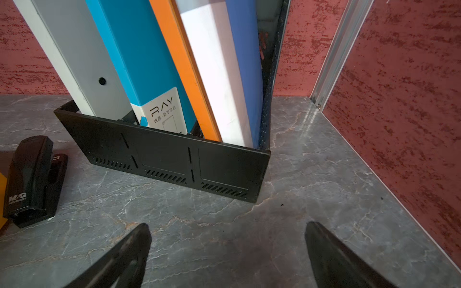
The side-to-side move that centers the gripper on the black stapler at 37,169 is 22.2 cm left.
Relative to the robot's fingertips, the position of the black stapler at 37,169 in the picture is higher.
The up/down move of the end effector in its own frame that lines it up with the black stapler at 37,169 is 2.4 cm down.
